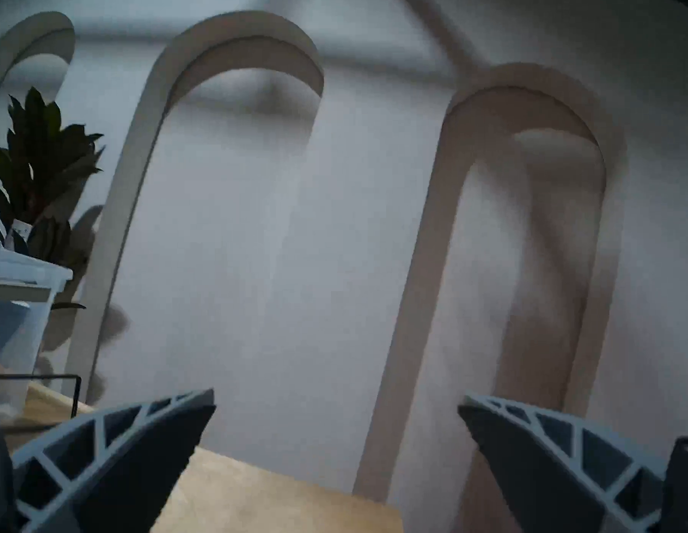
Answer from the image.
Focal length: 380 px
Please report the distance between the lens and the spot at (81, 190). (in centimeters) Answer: 149.4
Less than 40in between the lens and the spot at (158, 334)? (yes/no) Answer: No
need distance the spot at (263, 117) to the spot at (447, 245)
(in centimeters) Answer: 100.5
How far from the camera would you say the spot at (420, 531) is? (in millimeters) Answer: 1432
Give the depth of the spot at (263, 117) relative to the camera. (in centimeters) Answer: 168.9
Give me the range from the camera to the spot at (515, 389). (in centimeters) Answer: 148.7
